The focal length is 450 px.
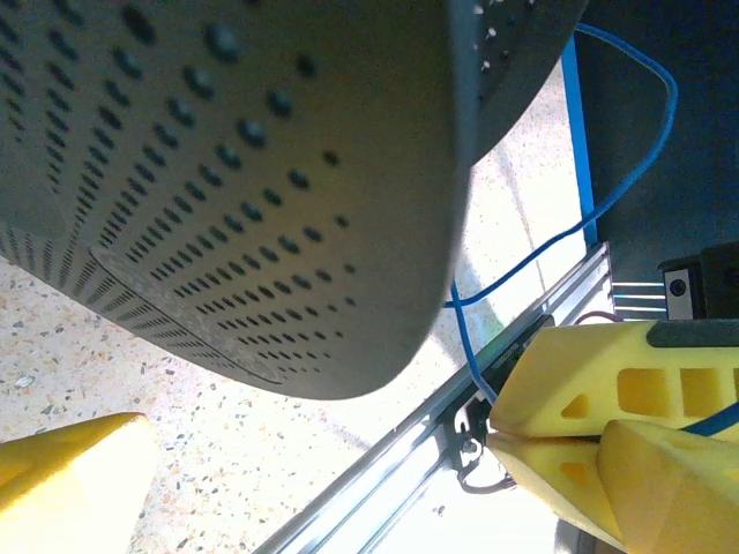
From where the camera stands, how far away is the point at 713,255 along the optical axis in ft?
0.454

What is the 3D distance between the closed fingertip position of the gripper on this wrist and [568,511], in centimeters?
4.7

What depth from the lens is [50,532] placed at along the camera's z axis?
0.067 m

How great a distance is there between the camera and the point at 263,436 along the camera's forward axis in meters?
0.233

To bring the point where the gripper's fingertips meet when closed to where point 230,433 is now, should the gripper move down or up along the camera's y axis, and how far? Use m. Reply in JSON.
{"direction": "down", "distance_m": 0.043}

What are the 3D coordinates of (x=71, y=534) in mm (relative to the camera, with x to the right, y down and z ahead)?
(-48, 41, 71)

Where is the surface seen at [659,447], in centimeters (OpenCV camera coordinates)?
(4.9, 2.9, 7.5)

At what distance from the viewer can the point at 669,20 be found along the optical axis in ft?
1.629

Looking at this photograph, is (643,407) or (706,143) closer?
(643,407)

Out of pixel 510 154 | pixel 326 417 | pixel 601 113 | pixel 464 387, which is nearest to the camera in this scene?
pixel 326 417

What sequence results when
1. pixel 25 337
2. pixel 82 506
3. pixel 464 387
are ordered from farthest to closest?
pixel 464 387, pixel 25 337, pixel 82 506

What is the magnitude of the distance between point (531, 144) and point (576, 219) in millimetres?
140

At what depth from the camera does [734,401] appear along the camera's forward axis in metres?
0.094

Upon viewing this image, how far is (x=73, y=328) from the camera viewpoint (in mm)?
172

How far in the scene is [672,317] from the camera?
0.155 meters

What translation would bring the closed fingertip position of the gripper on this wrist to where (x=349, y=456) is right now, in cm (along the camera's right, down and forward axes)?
(-1.4, 7.7, 18.3)

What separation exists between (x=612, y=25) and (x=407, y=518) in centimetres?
58.2

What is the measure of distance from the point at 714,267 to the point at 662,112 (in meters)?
0.498

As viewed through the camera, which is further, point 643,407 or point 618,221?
point 618,221

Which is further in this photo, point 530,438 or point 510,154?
point 510,154

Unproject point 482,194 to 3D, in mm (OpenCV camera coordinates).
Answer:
(97, -71, 387)

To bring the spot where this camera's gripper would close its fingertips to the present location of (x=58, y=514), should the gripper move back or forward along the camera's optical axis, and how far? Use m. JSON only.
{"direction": "back", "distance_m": 0.025}

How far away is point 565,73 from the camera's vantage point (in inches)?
21.22

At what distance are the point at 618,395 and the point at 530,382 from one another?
0.019 meters

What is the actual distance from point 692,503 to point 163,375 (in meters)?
0.190

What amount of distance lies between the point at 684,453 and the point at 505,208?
363mm

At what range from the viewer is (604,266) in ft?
2.027
